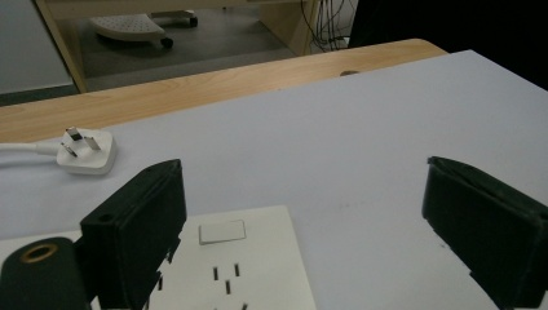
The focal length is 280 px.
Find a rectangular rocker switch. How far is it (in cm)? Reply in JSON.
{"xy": [221, 231], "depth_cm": 18.5}
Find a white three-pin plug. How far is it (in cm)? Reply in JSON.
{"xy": [87, 153], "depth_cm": 22.4}
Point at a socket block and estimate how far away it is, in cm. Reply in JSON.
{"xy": [250, 271], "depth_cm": 17.0}
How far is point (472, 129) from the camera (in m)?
0.34
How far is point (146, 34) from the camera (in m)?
1.51
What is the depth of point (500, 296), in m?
0.07
